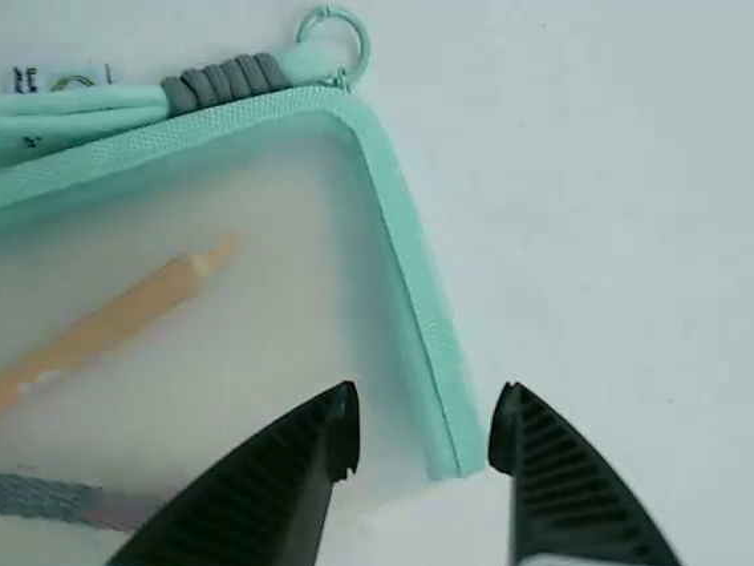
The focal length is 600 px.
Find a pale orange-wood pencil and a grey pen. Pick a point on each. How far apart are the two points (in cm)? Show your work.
Pale orange-wood pencil: pixel (100, 332), depth ≈ 19.0 cm
Grey pen: pixel (20, 492), depth ≈ 19.3 cm
Gap across the image ≈ 5.7 cm
Depth gap = 19.3 − 19.0 = 0.3 cm
Distance = √(gap across the image² + depth gap²) = √(5.7² + 0.3²) = 5.7 cm
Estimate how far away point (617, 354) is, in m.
0.213
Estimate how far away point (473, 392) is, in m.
0.202
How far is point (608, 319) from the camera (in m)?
0.211
